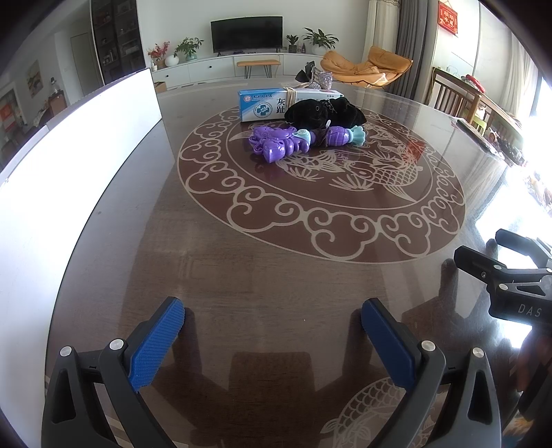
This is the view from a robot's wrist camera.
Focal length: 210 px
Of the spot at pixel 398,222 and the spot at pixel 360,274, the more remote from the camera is the spot at pixel 398,222.
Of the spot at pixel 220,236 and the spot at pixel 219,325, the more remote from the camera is the spot at pixel 220,236.
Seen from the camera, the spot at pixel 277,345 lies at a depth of 101 millimeters.
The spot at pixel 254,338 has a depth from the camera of 104 millimeters.
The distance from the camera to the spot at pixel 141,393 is 80 millimeters.
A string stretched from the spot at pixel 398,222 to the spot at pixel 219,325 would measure 151 millimeters.
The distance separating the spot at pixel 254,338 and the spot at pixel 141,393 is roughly 78 millimeters.
